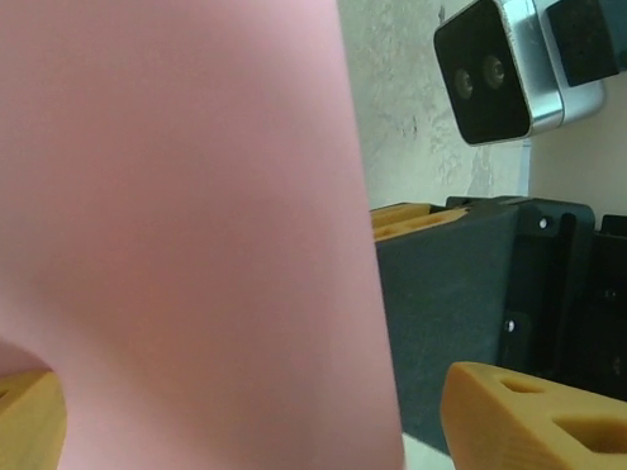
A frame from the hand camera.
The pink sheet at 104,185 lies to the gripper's left.
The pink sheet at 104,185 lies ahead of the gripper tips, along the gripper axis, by 1.2 centimetres.
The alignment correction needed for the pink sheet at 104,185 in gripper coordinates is 2.6 centimetres left and 3.6 centimetres up.
